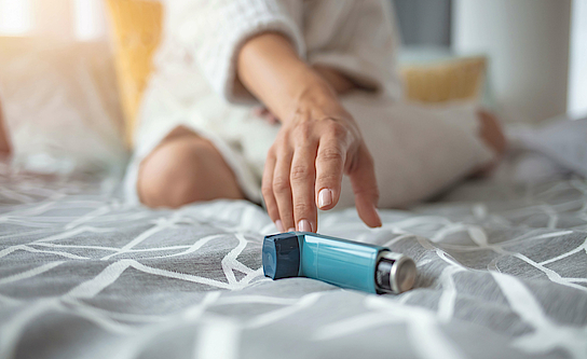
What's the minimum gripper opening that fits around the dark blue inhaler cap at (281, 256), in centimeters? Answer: Around 2.9 centimeters.
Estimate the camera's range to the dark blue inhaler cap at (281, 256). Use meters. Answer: Around 0.348 meters.
